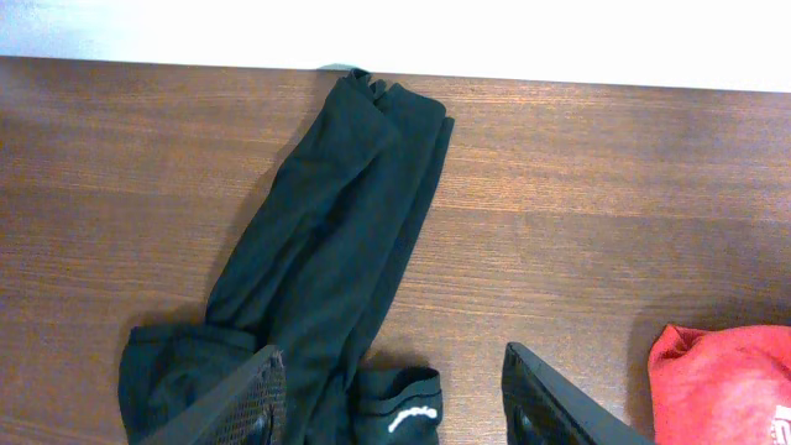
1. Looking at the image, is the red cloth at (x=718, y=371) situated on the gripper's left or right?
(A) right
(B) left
A
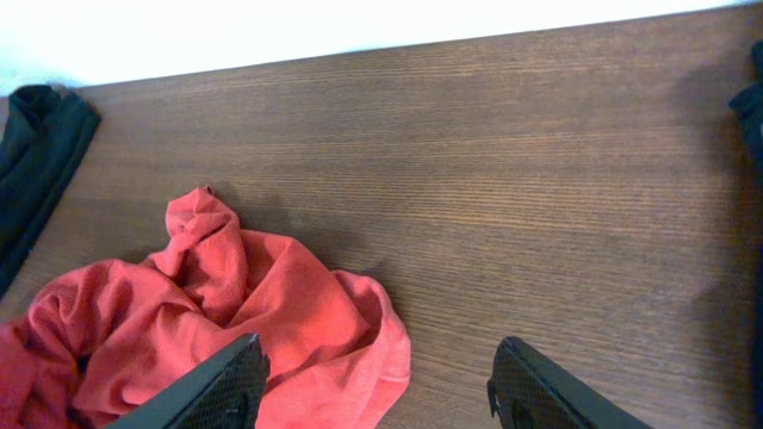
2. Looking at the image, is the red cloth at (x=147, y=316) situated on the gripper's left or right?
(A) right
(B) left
B
